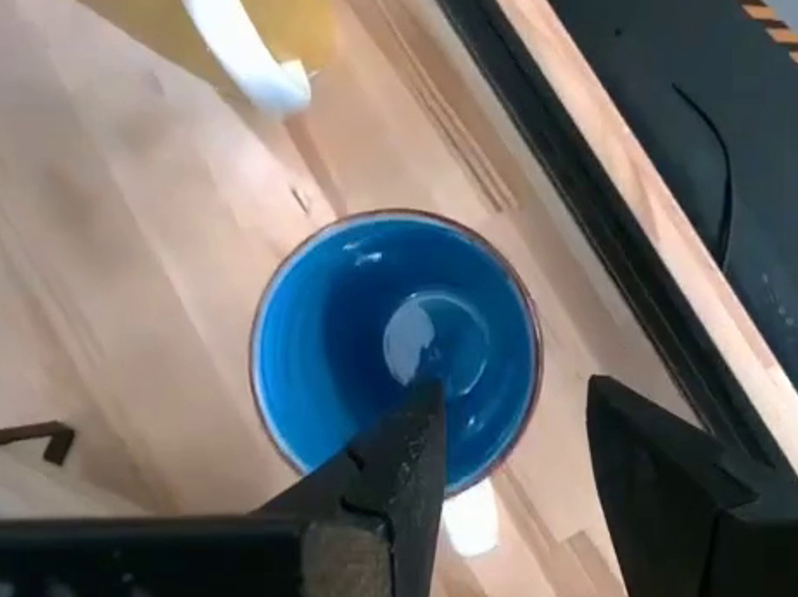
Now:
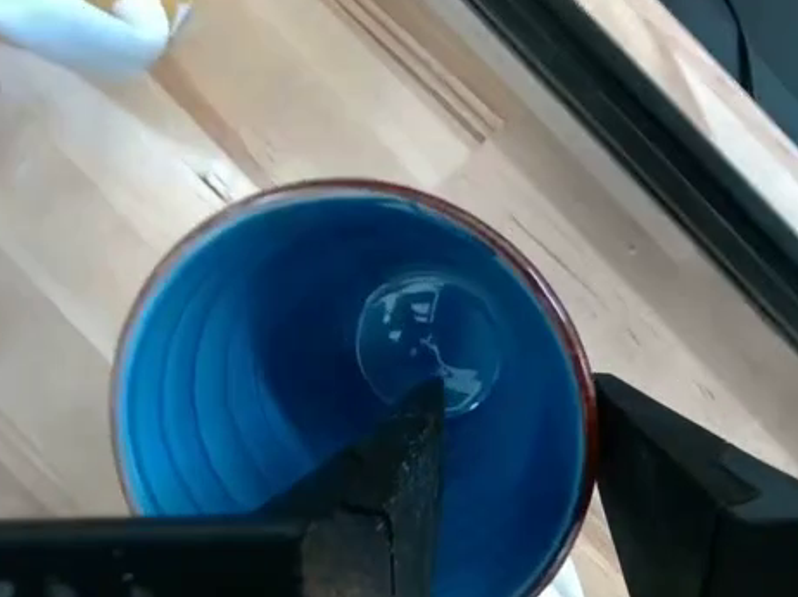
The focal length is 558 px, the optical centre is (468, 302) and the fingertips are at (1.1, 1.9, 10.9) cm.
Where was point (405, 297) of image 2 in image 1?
[424, 311]
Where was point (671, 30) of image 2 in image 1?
[644, 162]
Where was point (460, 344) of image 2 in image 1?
[456, 354]
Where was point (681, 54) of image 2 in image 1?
[648, 181]
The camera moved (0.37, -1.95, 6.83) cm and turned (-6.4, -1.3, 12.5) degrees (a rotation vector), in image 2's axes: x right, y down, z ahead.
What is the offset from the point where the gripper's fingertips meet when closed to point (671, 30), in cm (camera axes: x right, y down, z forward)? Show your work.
Same point in image 1: (644, 162)
Lens distortion: small
Corrected for the turn = (644, 162) rotated by (6.4, 1.3, -12.5) degrees = (622, 54)
Parallax in x = 622 - 671 = -49 px
Pixels from centre = 622 - 468 = 154 px
Depth = (focal length * move right - pixels from centre * move ahead) / parallax = (558 * 0.37 - 154 * 6.83) / (-49) = (206.46 - 1051.82) / (-49) = -845.36 / (-49) = 17.3 cm
Right of the camera = (x - centre x) * depth / focal length = (671 - 468) * 17.3 / 558 = 6.3 cm
Down from the camera = (y - centre y) * depth / focal length = (30 - 302) * 17.3 / 558 = -8.4 cm
Offset = (right, down, depth) - fingertips = (6.3, -8.4, 17.3) - (1.1, 1.9, 10.9) = (5.2, -10.3, 6.4) cm
Would closing now pinch that exact spot? no
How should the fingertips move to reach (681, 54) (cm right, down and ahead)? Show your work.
Same point in image 1: (648, 181)
Lens distortion: small
Corrected for the turn = (648, 181) rotated by (6.4, 1.3, -12.5) degrees = (630, 74)
Parallax in x = 630 - 681 = -51 px
Pixels from centre = 630 - 468 = 162 px
Depth = (focal length * move right - pixels from centre * move ahead) / parallax = (558 * 0.37 - 162 * 6.83) / (-51) = (206.46 - 1106.46) / (-51) = -900 / (-51) = 17.6 cm
Right of the camera = (x - centre x) * depth / focal length = (681 - 468) * 17.6 / 558 = 6.7 cm
Down from the camera = (y - centre y) * depth / focal length = (54 - 302) * 17.6 / 558 = -7.8 cm
Offset = (right, down, depth) - fingertips = (6.7, -7.8, 17.6) - (1.1, 1.9, 10.9) = (5.6, -9.7, 6.7) cm
Would closing now pinch that exact spot? no
